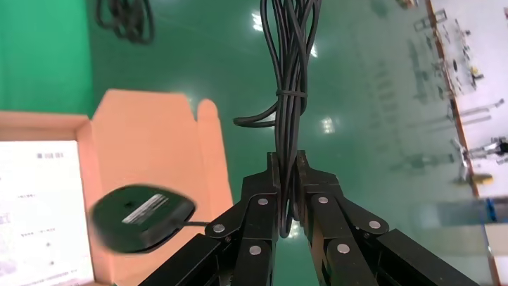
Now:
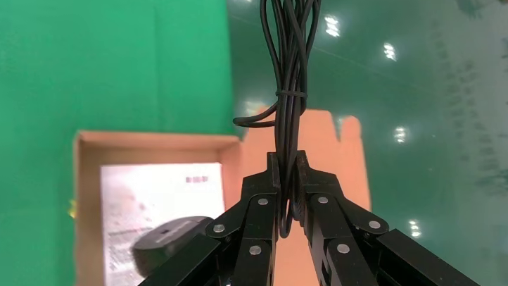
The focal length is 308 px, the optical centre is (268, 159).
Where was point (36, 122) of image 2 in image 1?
out of view
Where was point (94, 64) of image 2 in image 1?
out of view
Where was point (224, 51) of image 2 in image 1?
[87, 39]
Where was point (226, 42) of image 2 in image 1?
[89, 31]
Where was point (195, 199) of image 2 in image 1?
[49, 173]
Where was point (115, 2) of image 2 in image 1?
out of view
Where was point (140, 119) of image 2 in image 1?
out of view
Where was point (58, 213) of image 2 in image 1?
out of view
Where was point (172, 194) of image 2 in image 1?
[21, 169]
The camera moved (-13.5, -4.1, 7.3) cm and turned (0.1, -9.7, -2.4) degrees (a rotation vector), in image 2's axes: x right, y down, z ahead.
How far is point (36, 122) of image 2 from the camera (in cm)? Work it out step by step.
Same point in image 1: out of view, so can't triangulate
Depth by eye ≈ 30.8 cm
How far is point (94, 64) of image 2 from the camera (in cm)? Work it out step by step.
Same point in image 1: out of view, so can't triangulate
Depth by eye ≈ 35.4 cm
